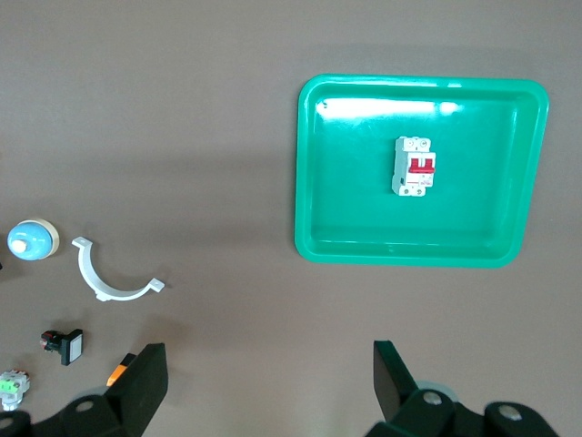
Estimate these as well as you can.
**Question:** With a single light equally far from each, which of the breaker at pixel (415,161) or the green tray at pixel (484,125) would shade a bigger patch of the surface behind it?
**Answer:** The green tray

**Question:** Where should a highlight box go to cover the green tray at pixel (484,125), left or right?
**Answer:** Right

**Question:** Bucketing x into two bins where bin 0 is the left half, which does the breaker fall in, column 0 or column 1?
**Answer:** Column 1

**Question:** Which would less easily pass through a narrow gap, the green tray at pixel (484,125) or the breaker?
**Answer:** The green tray

